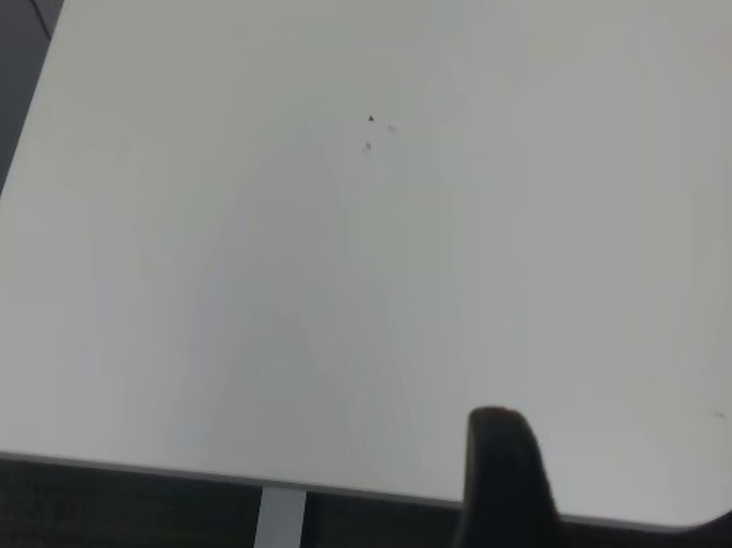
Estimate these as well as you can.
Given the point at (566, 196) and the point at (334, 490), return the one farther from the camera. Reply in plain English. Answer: That's the point at (566, 196).
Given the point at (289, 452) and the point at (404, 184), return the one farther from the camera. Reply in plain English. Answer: That's the point at (404, 184).
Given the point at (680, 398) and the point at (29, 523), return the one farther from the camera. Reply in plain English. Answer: That's the point at (29, 523).
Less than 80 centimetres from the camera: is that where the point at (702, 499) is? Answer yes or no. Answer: yes
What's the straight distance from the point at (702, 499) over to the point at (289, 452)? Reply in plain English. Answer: roughly 21.0 centimetres
